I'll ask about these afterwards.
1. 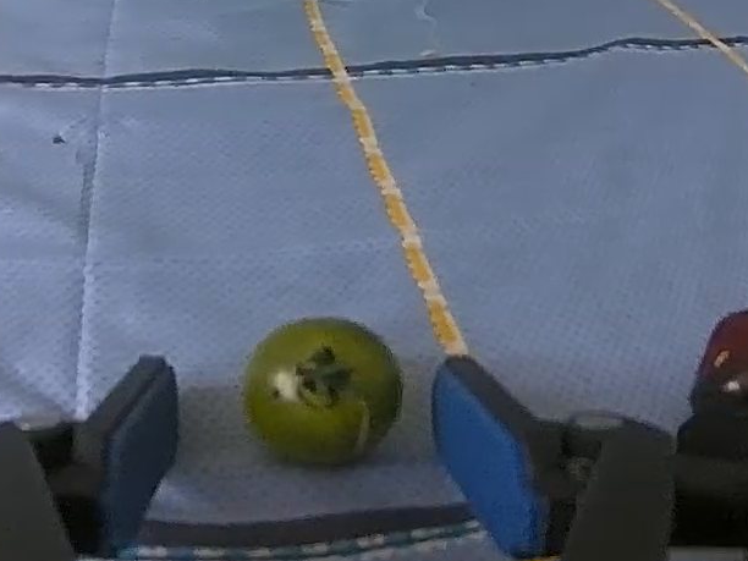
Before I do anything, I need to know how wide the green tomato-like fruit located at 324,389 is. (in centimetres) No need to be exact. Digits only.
3
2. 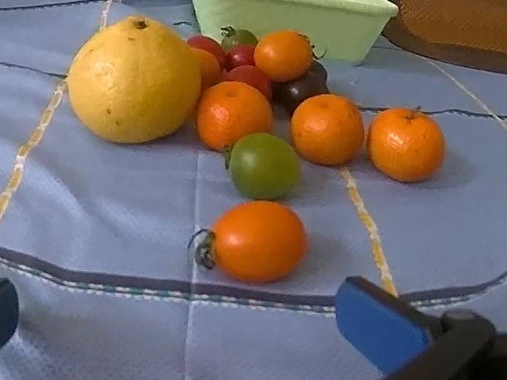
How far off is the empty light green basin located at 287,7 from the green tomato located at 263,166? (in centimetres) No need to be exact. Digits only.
19
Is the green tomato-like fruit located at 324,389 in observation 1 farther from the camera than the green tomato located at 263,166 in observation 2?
no
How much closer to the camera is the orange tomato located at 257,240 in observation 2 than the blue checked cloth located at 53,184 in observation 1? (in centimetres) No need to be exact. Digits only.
6
